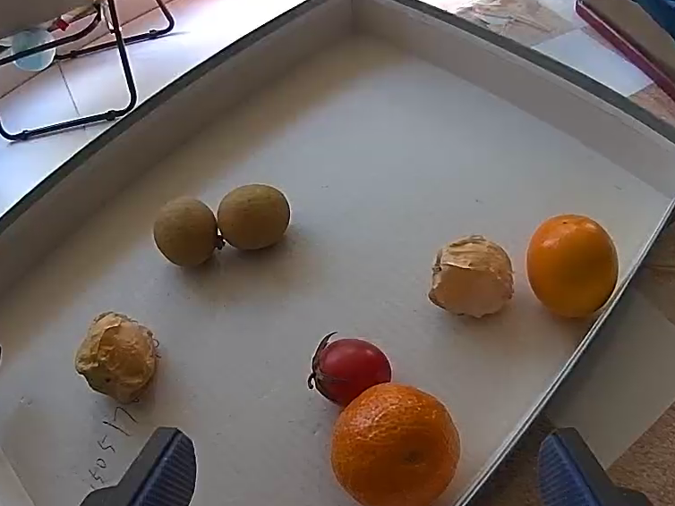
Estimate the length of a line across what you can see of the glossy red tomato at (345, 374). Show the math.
Physical span ~ 2.2 cm
Edges: (328, 399), (369, 342)
Span in pixels = sqrt((369 - 328)**2 + (399 - 342)**2) = 70 px
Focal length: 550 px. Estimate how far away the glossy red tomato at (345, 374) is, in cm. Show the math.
Distance from the camera = focal length * physical span / span in pixels = 550 * 2.2 / 70 = 17.3 cm
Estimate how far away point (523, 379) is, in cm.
18.6
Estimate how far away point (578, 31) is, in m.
0.30
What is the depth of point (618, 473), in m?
0.17
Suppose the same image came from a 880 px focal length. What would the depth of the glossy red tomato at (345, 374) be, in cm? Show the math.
Distance from the camera = focal length * physical span / span in pixels = 880 * 2.2 / 70 = 27.7 cm
